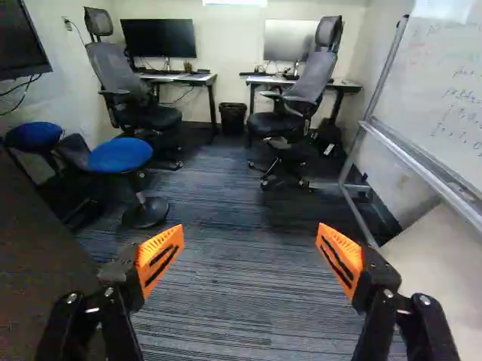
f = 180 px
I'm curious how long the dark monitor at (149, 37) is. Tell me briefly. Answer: Roughly 0.80m at its longest.
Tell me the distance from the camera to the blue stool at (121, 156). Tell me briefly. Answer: The depth is 0.98m.
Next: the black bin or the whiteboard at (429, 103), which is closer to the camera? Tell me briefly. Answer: The whiteboard is closest.
